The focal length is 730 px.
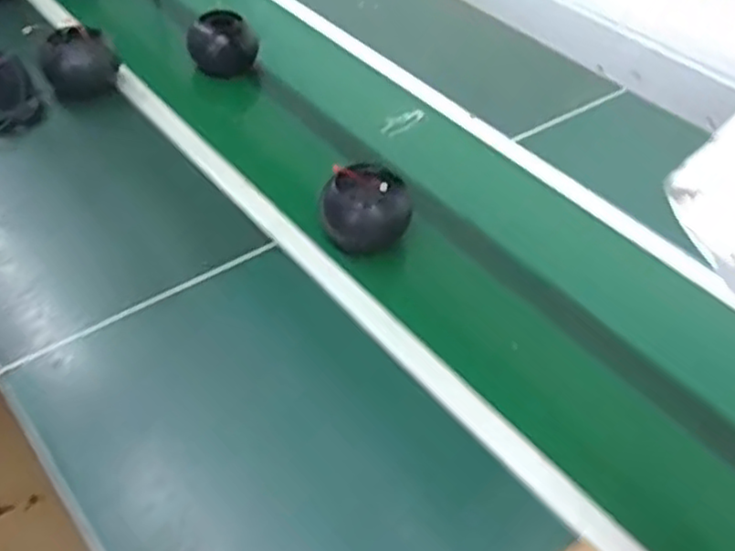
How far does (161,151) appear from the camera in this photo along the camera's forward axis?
1.089 metres

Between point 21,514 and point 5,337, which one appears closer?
point 5,337

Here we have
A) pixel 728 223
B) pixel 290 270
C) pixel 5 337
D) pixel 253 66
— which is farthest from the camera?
pixel 253 66

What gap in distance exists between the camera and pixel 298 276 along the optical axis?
1.024 meters

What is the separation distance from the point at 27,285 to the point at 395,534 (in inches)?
22.96

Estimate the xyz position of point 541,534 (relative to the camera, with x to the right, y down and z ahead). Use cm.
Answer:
(17.8, 26.5, 74.2)

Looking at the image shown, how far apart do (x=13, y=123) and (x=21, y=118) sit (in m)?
0.016

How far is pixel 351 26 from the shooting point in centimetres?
167.9

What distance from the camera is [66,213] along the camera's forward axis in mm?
1067

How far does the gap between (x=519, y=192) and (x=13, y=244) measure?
2.619ft

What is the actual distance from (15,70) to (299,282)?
649 millimetres

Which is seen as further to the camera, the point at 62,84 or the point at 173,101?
the point at 173,101

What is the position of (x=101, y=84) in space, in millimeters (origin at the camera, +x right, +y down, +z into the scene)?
(-461, -332, 1259)

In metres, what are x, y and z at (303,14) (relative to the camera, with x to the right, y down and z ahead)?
(-0.154, -0.630, 1.747)

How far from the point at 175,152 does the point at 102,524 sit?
56.2cm

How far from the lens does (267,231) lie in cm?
105.6

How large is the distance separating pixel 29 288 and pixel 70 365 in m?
0.150

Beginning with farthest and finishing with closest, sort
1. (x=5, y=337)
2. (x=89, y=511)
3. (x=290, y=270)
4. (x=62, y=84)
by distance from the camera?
(x=62, y=84) → (x=290, y=270) → (x=5, y=337) → (x=89, y=511)

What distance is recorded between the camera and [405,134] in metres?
1.279

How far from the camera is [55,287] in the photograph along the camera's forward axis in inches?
40.25

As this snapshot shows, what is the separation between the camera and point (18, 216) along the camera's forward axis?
1.075 meters

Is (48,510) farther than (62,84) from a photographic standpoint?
Yes

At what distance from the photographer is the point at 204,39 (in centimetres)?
131.3
